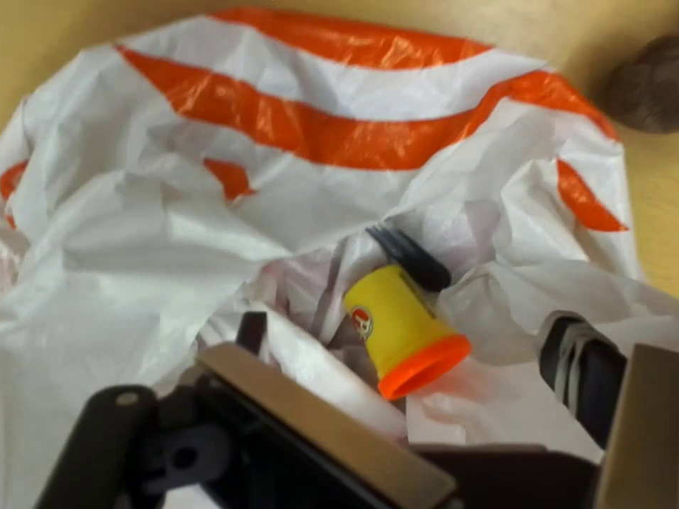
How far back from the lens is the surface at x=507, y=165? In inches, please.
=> 9.8
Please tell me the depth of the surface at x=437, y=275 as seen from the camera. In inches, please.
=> 11.1
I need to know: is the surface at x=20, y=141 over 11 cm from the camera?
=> yes
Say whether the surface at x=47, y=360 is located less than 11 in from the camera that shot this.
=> yes
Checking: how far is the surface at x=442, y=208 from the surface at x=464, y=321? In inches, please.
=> 2.6
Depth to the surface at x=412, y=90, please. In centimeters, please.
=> 22.5
